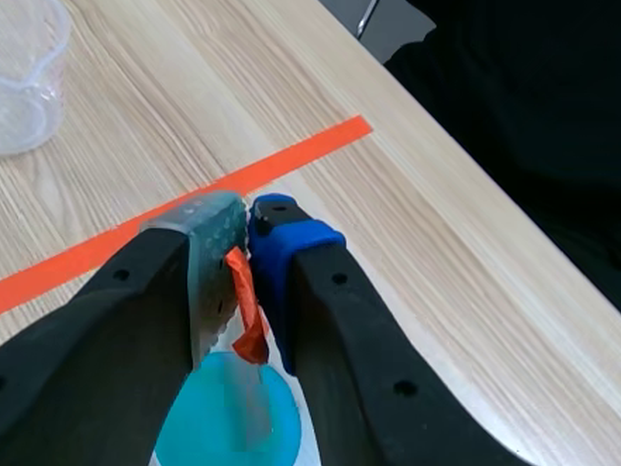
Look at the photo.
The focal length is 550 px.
Q1. Where along the depth axis is the surface at (x=479, y=292), counting from the camera?
A1. roughly 41.7cm

Q2. Which lies at the greater depth: the surface at (x=606, y=404) or the surface at (x=200, y=17)?
A2. the surface at (x=200, y=17)

Q3. Say the depth of the surface at (x=482, y=61).
A3. roughly 62.5cm

Q4. Give me the depth of the surface at (x=142, y=387).
A4. roughly 9.0cm

Q5. Which is nearer to the camera, would you say: the surface at (x=568, y=4) or the surface at (x=300, y=145)?
A5. the surface at (x=300, y=145)

